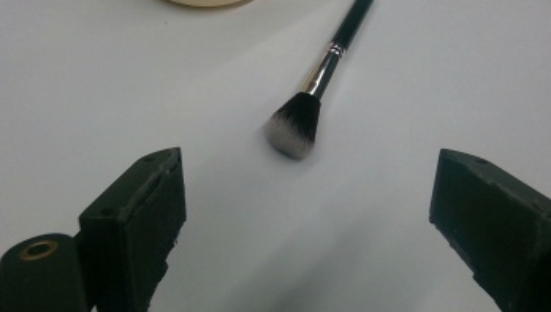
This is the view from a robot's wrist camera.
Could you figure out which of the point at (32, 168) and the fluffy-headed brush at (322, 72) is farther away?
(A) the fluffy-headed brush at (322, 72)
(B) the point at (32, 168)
A
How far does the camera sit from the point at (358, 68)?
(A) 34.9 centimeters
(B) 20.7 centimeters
B
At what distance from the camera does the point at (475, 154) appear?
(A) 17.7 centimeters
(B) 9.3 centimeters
A
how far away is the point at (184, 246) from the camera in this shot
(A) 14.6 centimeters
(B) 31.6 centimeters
A
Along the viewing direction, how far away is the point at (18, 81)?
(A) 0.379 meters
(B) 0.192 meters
B
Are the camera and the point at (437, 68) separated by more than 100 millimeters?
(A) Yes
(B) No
A
